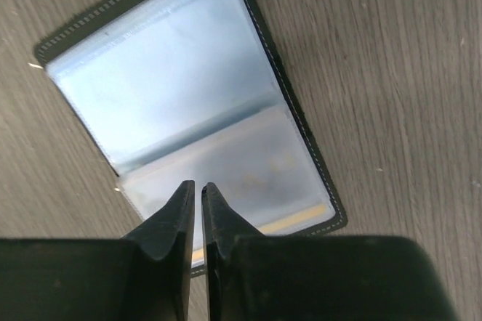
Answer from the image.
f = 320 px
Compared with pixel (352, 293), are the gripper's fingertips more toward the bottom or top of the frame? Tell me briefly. The gripper's fingertips are closer to the top edge than pixel (352, 293).
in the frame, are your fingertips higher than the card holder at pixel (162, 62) no
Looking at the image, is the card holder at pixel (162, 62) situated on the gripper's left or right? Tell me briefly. left
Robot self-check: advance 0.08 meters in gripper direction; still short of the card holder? no
